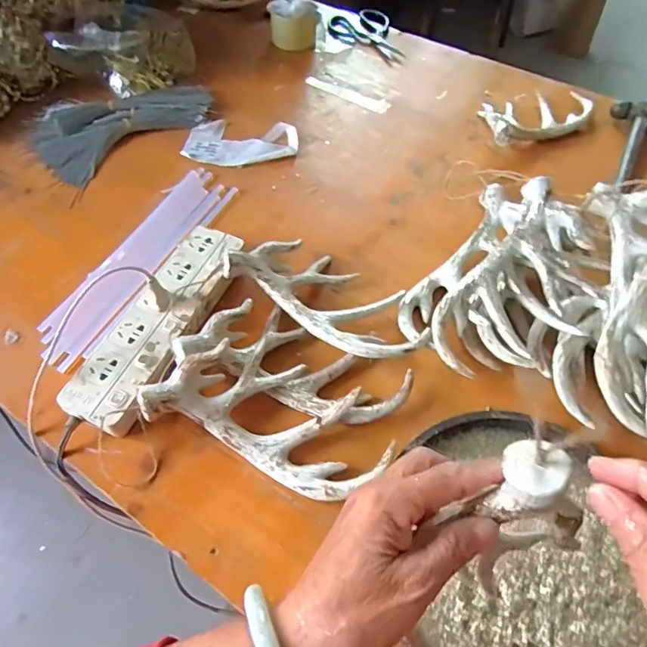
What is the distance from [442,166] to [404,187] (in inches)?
3.16

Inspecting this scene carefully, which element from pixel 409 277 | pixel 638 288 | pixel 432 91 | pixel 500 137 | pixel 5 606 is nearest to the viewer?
pixel 638 288

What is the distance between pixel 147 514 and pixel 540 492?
0.35 metres

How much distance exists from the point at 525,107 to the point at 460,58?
0.562 ft

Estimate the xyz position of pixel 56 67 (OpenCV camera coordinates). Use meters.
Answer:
(-0.437, -0.418, 0.829)

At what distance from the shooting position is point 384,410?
0.49 m

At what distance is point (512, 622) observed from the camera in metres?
0.39

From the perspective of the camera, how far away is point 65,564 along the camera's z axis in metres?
1.00

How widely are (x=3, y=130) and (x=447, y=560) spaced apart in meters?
0.87

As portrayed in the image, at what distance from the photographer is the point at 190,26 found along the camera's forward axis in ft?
3.46

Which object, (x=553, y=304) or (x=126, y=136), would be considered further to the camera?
(x=126, y=136)

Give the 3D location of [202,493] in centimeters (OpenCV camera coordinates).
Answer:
(-11.0, 15.4, 45.8)

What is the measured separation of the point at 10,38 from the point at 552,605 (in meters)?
1.01

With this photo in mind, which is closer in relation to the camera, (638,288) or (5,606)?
(638,288)

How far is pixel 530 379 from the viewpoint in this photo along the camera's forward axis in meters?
0.51

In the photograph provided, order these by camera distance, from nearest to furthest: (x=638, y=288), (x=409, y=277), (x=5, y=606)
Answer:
(x=638, y=288) < (x=409, y=277) < (x=5, y=606)

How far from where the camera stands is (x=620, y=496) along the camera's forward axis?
8.59 inches

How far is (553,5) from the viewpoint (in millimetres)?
2318

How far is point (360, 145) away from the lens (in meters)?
0.77

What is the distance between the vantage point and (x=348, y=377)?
1.723 feet

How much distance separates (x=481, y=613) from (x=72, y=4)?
980 millimetres

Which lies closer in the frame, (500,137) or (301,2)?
(500,137)

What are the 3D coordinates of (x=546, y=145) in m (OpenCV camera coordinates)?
(0.354, -0.282, 0.804)
